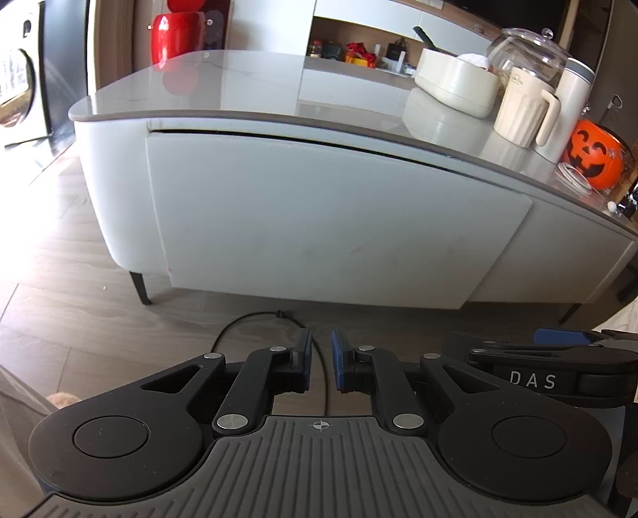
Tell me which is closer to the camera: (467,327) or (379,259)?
(379,259)

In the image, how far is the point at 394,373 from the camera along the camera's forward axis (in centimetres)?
8.1

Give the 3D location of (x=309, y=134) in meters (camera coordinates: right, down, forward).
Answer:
(-0.008, -0.104, 0.224)

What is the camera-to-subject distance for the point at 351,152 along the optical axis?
22.9cm

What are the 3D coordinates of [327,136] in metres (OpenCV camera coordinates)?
(0.008, -0.104, 0.226)

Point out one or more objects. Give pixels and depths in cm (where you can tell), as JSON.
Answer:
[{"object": "dark table leg", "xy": [141, 286], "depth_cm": 43.3}, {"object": "cream jug", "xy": [522, 110], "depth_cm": 34.5}, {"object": "low grey-topped table", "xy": [239, 80]}, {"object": "glass jar", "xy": [526, 51]}, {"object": "orange pumpkin bucket", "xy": [596, 159]}, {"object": "black cable", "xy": [280, 314]}]

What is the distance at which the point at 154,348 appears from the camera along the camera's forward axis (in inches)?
17.23

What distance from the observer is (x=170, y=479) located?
40 millimetres

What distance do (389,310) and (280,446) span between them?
0.57 meters

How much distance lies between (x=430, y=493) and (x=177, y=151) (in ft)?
0.86

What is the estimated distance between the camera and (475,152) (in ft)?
0.85

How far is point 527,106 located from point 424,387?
49.0cm

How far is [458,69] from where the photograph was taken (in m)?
0.41

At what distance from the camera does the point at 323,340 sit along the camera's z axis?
510mm

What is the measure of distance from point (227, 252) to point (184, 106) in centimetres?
15.3

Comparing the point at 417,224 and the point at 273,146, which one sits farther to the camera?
the point at 417,224

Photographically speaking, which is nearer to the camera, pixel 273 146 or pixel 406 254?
pixel 273 146

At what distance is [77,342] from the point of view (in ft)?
1.30
